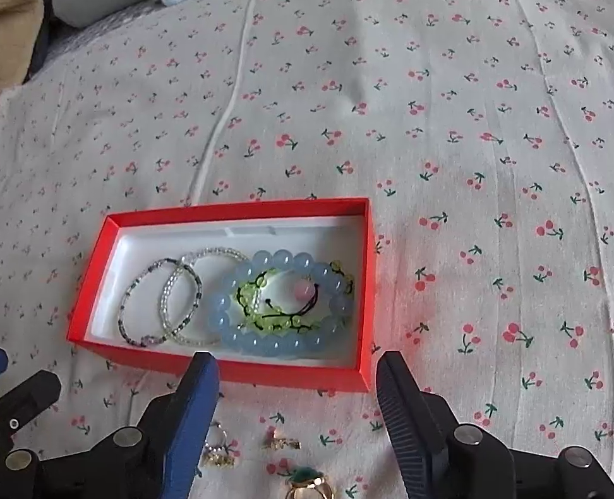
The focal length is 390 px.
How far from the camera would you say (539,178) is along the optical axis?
23.4 cm

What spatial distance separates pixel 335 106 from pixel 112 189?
224 mm

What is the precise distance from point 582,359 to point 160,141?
15.24 inches

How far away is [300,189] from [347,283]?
0.109 meters

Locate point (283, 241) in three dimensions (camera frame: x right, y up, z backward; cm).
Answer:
(-1.3, 0.5, -22.7)

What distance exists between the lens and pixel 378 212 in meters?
0.260

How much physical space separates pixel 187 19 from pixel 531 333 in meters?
0.487

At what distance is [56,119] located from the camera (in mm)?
461

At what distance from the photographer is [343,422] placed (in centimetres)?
19.8

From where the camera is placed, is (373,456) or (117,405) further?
(117,405)

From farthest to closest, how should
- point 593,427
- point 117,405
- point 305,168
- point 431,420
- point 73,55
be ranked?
point 73,55, point 305,168, point 117,405, point 593,427, point 431,420

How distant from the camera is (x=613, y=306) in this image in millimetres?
181

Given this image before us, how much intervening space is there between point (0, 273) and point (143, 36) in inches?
13.56

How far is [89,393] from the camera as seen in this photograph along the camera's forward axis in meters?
0.240

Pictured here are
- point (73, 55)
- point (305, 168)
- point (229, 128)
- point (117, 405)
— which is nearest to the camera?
point (117, 405)

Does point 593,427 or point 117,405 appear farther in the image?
point 117,405

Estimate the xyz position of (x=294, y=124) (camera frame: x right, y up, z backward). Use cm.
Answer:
(-1.0, 10.3, -30.7)

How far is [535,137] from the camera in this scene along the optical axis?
0.257 meters

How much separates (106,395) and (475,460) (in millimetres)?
255

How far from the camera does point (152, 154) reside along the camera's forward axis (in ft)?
1.135

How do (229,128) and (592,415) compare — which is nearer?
(592,415)

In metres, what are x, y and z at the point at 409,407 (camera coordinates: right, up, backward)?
(0.025, -0.038, -0.086)

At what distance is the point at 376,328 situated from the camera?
22.4cm
